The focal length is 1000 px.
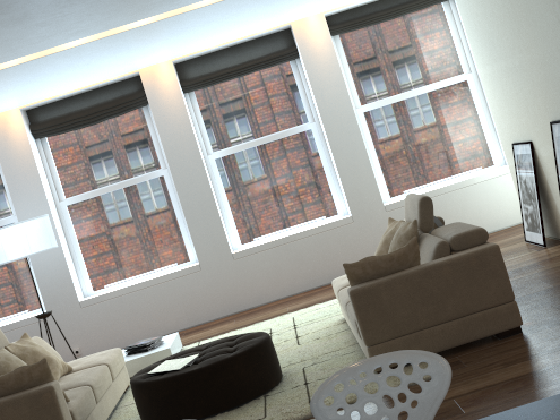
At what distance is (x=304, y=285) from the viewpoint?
11636mm

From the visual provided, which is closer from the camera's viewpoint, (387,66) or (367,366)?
(367,366)

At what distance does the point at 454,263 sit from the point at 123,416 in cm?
290

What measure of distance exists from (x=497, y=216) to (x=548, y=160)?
259 centimetres

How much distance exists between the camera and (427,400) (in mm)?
2996

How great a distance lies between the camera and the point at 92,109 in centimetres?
1174

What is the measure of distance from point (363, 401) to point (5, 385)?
403 cm

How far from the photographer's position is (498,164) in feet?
39.2

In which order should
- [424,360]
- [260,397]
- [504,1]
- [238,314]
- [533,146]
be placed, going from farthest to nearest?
[238,314]
[533,146]
[504,1]
[260,397]
[424,360]

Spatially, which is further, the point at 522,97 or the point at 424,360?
the point at 522,97

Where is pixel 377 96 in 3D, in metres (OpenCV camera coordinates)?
(1.16, -1.35, 11.93)

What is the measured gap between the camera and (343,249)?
11.6 meters

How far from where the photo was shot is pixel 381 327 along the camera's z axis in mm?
6402

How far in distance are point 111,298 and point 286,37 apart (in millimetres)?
3664

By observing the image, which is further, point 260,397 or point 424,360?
point 260,397

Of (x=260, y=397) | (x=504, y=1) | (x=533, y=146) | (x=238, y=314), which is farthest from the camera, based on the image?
(x=238, y=314)

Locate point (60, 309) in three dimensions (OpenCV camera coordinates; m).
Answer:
(-2.52, 1.14, 11.60)

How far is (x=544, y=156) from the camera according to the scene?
361 inches

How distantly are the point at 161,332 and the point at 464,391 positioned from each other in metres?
6.54

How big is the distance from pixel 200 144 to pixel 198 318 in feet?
6.70

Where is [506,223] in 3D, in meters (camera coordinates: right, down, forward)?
(2.61, 0.15, 11.64)

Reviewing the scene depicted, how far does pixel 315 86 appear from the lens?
11.5m

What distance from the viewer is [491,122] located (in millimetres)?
11927
